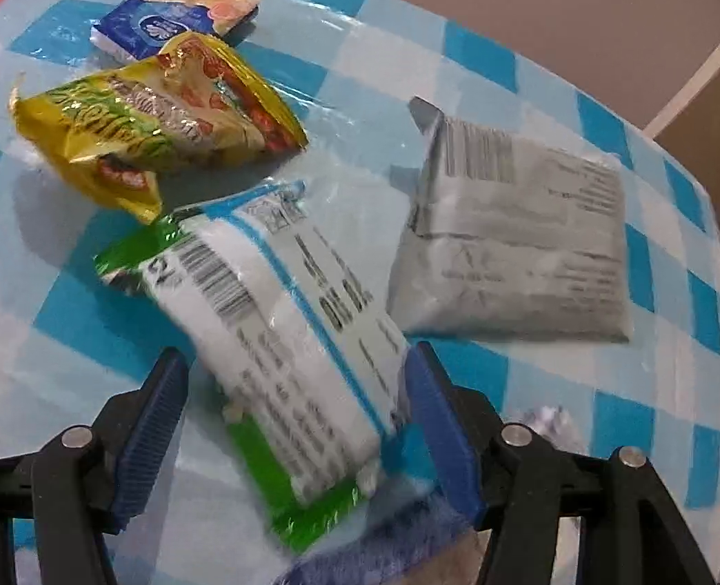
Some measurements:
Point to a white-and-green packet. (289, 346)
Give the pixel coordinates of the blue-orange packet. (178, 15)
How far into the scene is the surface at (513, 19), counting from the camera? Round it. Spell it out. One hundred two centimetres
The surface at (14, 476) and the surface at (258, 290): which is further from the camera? The surface at (258, 290)
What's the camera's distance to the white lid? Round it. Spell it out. No white lid visible
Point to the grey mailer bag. (509, 236)
